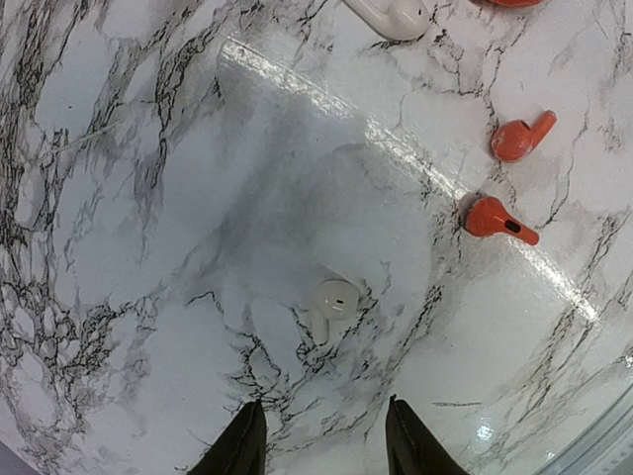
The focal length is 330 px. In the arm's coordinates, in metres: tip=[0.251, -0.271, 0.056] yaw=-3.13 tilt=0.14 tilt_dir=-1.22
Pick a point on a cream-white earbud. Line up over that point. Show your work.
Cream-white earbud: pixel (334, 302)
Spot straight below the gripper: (330, 334)
Offset right in the image ~ 0.001 m
Offset up in the image ~ 0.015 m
Image right, in the arm's axes = (cos(yaw), sin(yaw)) = (cos(-3.13), sin(-3.13)) = (-1.000, -0.012)
Image up, in the arm's axes = (-sin(yaw), cos(yaw)) = (0.012, -1.000)
Move = offset right * image right + offset up * image up = 0.001 * (-1.000, -0.012) + 0.015 * (0.012, -1.000) = (-0.001, -0.015) m
New position = tip + move = (0.251, -0.271) + (-0.001, -0.015) = (0.250, -0.286) m
Distance to move = sqrt((-0.001)**2 + (-0.015)**2) = 0.015 m
Lined up before the move (within 0.02 m)? 0.015 < 0.02, so yes
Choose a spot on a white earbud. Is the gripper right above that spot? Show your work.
White earbud: pixel (406, 20)
Spot straight below the gripper: (330, 334)
Offset right in the image ~ 0.026 m
Offset up in the image ~ 0.121 m
Image right, in the arm's axes = (cos(yaw), sin(yaw)) = (cos(-3.13), sin(-3.13)) = (-1.000, -0.012)
Image up, in the arm's axes = (-sin(yaw), cos(yaw)) = (0.012, -1.000)
Move = offset right * image right + offset up * image up = 0.026 * (-1.000, -0.012) + 0.121 * (0.012, -1.000) = (-0.025, -0.121) m
New position = tip + move = (0.251, -0.271) + (-0.025, -0.121) = (0.226, -0.392) m
Distance to move = sqrt((-0.025)**2 + (-0.121)**2) = 0.124 m
Lined up (within 0.02 m)? 0.124 >= 0.02, so no
